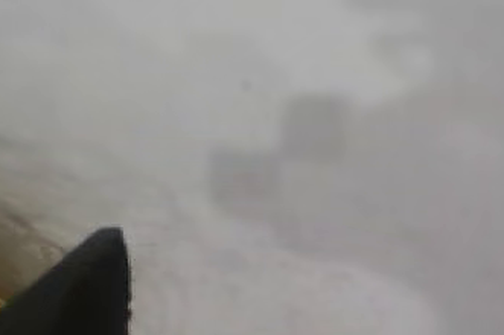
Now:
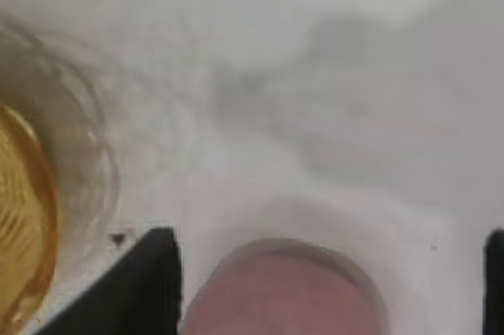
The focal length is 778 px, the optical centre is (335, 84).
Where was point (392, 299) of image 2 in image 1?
out of view
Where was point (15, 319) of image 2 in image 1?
out of view
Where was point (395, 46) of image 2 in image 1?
[367, 219]
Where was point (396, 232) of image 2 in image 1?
out of view
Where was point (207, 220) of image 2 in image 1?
out of view
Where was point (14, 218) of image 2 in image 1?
out of view
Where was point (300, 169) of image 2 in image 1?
out of view
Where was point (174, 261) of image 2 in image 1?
on the gripper
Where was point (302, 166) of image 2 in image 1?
out of view
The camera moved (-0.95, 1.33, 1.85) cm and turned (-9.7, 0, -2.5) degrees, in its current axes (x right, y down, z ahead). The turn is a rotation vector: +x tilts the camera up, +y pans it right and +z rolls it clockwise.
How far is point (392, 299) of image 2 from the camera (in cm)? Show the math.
Same point in image 1: out of view, so can't triangulate
Depth ≈ 26.2 cm
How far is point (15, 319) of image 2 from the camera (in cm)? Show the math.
Same point in image 1: out of view, so can't triangulate
Depth ≈ 25.5 cm
